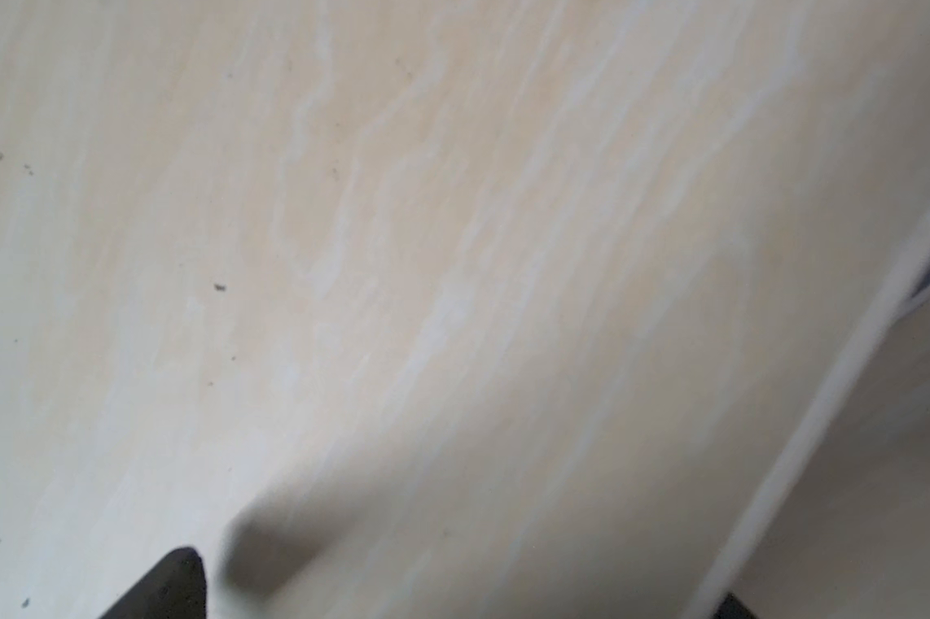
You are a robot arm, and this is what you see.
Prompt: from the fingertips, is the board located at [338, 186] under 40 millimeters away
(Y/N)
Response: N.

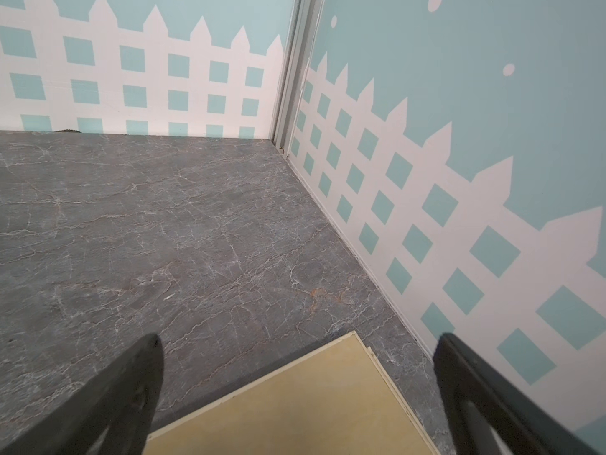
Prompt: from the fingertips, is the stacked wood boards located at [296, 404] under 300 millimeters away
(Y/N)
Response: Y.

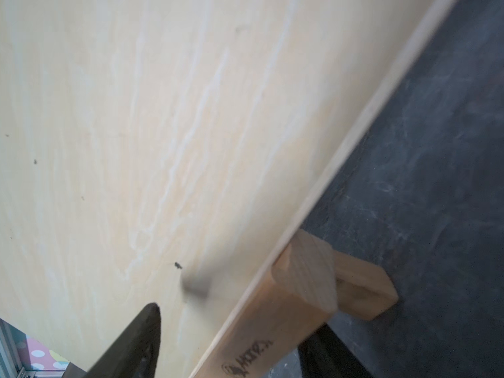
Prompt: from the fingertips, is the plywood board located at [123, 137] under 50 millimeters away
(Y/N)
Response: N.

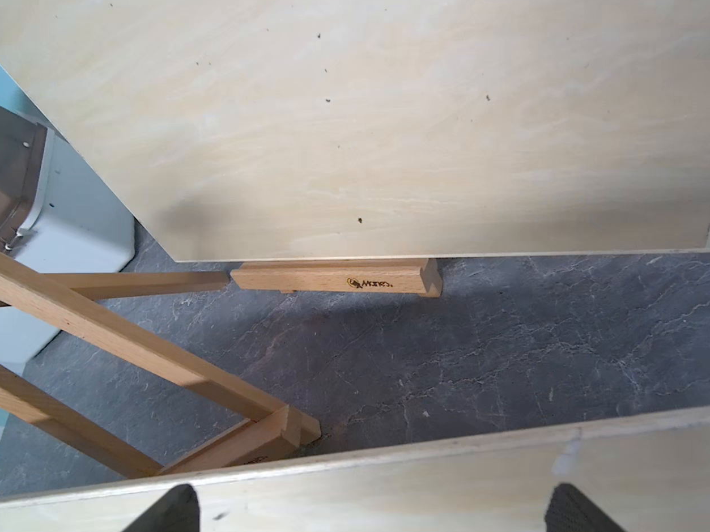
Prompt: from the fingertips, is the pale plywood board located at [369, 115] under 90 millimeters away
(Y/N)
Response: N.

